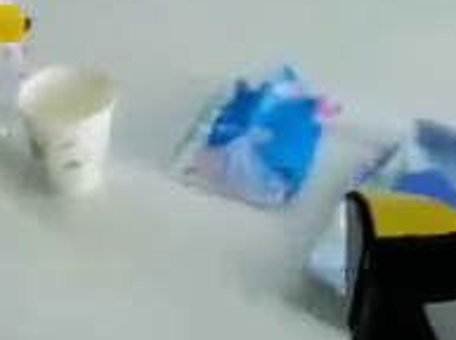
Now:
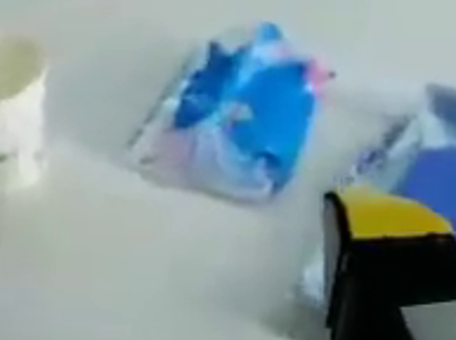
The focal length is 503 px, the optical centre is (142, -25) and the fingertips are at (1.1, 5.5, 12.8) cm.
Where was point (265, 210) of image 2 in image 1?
[280, 213]
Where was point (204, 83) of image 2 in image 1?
[233, 113]
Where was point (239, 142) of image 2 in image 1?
[263, 158]
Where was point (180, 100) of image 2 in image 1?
[212, 126]
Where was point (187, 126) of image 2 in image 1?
[221, 145]
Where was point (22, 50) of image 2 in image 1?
[97, 80]
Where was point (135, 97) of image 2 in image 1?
[177, 122]
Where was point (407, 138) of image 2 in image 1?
[394, 162]
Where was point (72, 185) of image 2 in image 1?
[124, 188]
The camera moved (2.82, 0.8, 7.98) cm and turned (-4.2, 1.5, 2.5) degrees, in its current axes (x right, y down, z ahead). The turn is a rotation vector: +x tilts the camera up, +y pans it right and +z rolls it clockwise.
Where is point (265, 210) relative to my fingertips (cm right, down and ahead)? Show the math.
Same point in image 1: (280, 213)
Lens distortion: too large to triangulate
Depth ≈ 26.6 cm
Right of the camera ≈ 7.2 cm
Down from the camera ≈ 13.8 cm
Offset = (right, down, depth) − fingertips = (7.2, 13.8, 26.6) − (1.1, 5.5, 12.8) = (6.1, 8.3, 13.8) cm
Between the fingers? no
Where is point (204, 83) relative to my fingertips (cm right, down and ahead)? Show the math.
Same point in image 1: (233, 113)
Lens distortion: too large to triangulate
Depth ≈ 34.6 cm
Right of the camera ≈ 4.3 cm
Down from the camera ≈ 7.6 cm
Offset = (right, down, depth) − fingertips = (4.3, 7.6, 34.6) − (1.1, 5.5, 12.8) = (3.2, 2.1, 21.8) cm
Between the fingers? no
